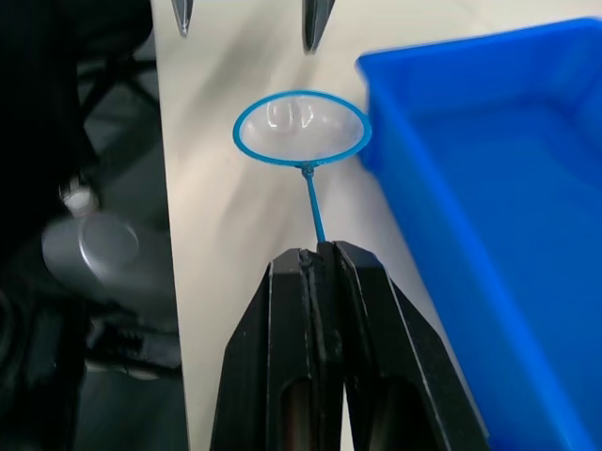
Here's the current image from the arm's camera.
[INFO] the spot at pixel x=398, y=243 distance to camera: 0.250m
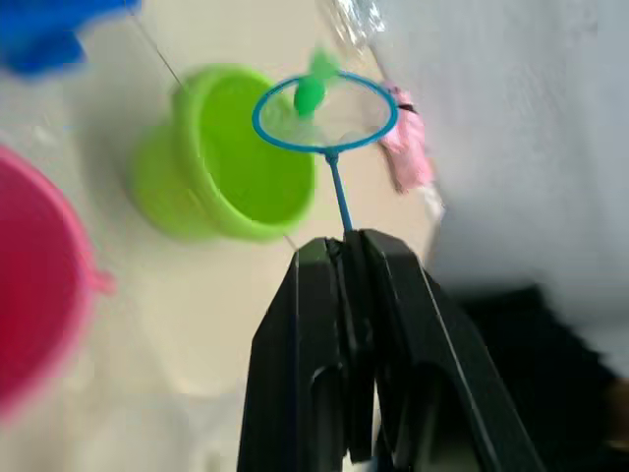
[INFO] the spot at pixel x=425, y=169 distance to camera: 0.667m
